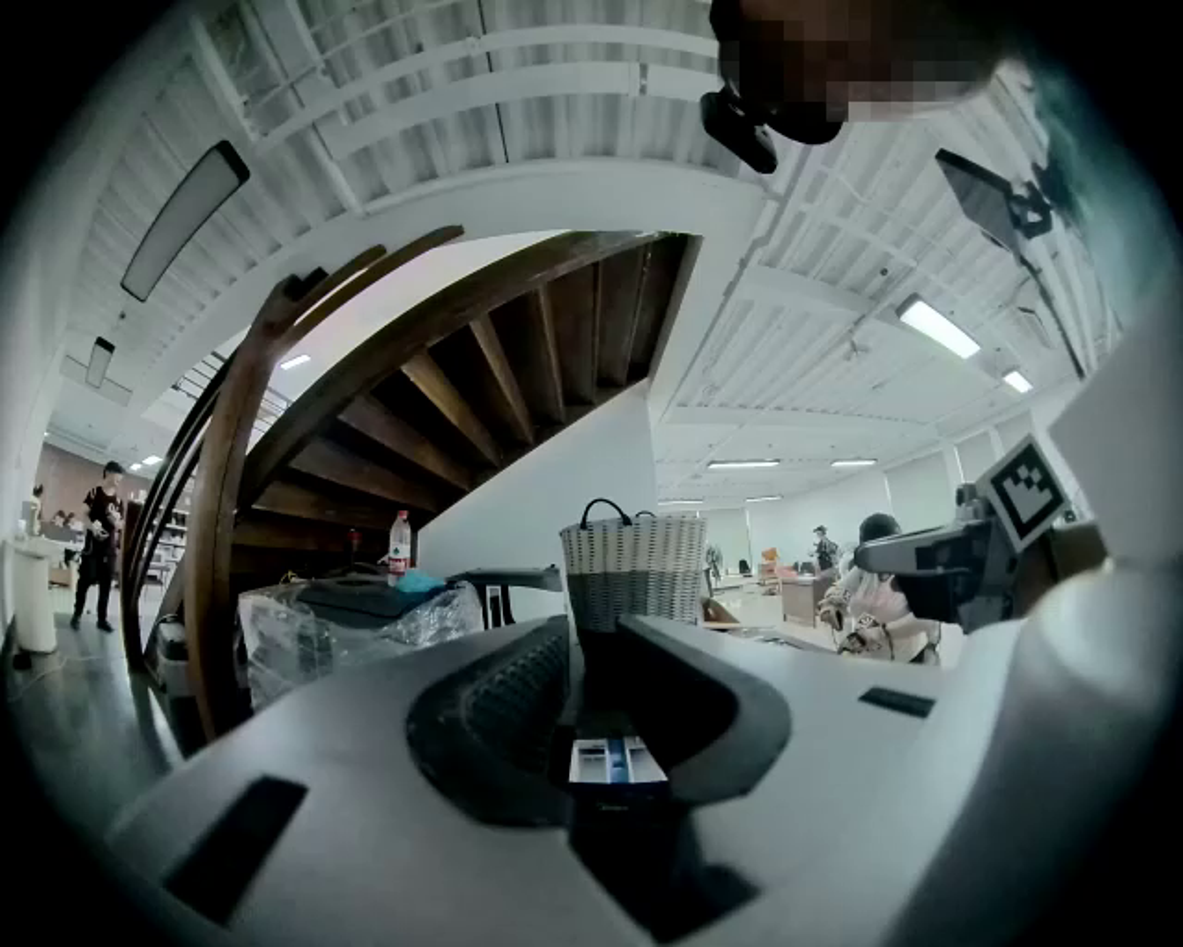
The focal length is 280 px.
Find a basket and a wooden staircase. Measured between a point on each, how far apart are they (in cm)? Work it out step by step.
Basket: at (638, 563), depth: about 66.2 cm
Wooden staircase: at (524, 346), depth: about 122.8 cm
Offset in the image plane: about 93.0 cm
Depth offset = 122.8 - 66.2 = 56.6 cm
Total distance = sqrt(offset in the image plane^2 + depth offset^2) = sqrt(93.0^2 + 56.6^2) = 108.9 cm
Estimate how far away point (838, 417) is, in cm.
293.6
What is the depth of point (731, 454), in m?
3.937
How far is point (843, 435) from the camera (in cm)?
326.5
